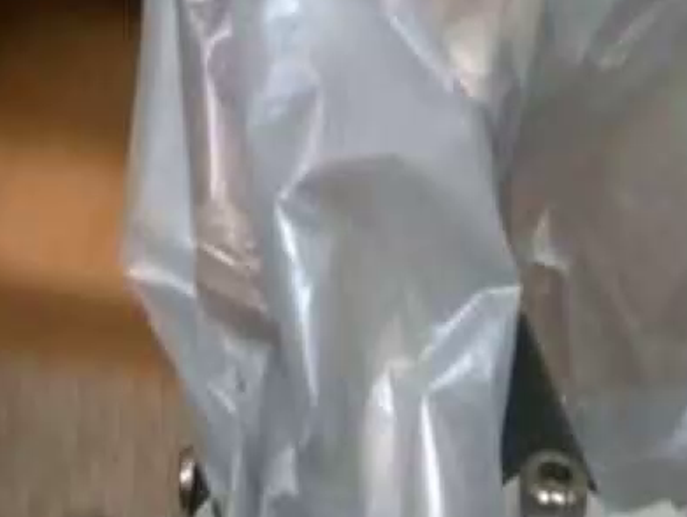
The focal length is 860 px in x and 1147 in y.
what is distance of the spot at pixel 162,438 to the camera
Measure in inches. 18.9 in
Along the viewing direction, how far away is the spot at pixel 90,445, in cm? 46.8 cm
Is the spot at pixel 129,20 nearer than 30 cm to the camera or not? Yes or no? no
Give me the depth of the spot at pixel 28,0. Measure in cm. 56.8 cm
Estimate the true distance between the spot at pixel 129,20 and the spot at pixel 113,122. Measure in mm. 86 mm
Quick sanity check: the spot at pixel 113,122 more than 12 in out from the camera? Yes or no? yes
